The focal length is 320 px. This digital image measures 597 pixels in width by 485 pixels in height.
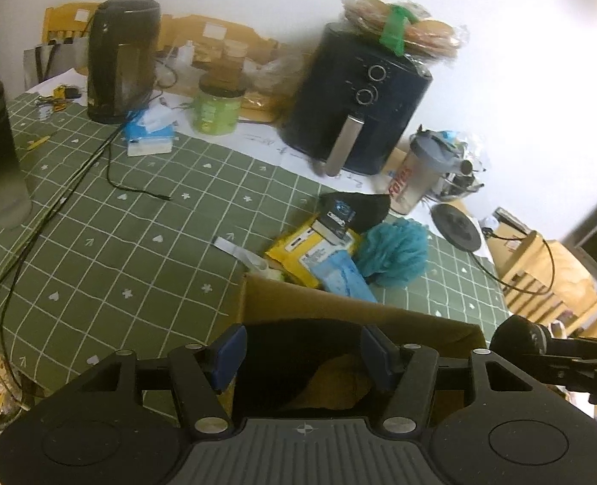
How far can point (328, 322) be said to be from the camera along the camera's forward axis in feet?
0.929

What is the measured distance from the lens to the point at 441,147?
53.6 centimetres

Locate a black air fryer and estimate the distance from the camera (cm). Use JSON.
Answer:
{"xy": [354, 102], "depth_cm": 56.6}

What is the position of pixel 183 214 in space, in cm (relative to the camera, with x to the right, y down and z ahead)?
(-18.1, -4.5, 47.7)

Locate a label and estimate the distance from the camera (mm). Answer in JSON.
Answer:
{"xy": [336, 216], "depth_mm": 487}

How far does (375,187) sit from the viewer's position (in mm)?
707

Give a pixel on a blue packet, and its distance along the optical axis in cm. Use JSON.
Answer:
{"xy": [344, 279], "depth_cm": 45.4}

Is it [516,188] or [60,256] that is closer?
[60,256]

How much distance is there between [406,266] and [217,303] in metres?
0.273

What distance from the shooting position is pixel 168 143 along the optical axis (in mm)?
544

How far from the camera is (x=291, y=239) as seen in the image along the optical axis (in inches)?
18.30

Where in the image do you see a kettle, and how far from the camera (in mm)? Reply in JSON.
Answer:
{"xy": [123, 59], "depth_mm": 472}

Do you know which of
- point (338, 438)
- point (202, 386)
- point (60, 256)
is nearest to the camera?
point (338, 438)

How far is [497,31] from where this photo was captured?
635mm

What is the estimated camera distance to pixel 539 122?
773 millimetres

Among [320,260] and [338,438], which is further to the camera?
[320,260]

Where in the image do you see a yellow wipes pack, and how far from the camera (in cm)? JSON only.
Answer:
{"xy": [303, 247], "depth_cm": 46.1}

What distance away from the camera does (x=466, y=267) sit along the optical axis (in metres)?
0.646

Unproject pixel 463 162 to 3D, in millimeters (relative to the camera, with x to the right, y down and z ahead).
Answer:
(334, -166, 570)

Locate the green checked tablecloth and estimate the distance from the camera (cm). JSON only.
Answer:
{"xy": [115, 230], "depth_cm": 41.7}

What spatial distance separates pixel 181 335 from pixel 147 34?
561 mm

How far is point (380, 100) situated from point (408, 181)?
6.67 inches

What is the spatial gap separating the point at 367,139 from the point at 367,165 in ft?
0.233
